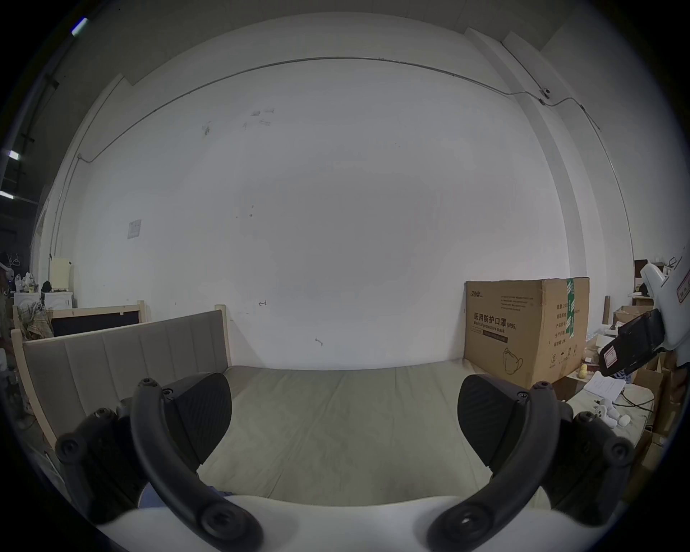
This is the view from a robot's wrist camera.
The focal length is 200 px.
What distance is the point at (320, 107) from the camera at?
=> 120.3cm
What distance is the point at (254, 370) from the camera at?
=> 105.2cm
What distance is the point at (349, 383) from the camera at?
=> 93.6cm
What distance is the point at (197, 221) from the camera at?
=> 115.5cm
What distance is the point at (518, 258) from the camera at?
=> 118.2cm
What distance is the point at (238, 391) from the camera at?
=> 78.1cm
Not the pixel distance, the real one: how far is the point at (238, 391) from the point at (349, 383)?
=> 54.2cm
